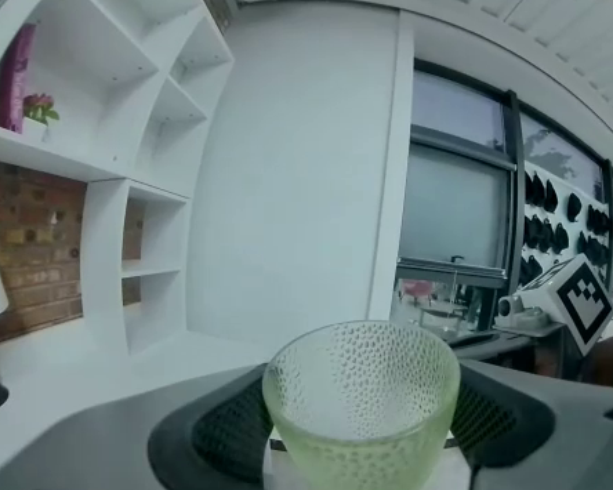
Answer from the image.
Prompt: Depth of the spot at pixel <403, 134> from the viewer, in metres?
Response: Roughly 0.829 m.

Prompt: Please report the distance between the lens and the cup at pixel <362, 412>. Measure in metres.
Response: 0.087 m.

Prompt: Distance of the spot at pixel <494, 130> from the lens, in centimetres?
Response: About 107.9 cm from the camera.

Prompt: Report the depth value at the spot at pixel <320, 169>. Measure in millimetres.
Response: Estimated at 874 mm.

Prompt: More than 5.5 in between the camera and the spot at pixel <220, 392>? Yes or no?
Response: no

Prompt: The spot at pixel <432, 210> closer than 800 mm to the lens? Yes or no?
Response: no

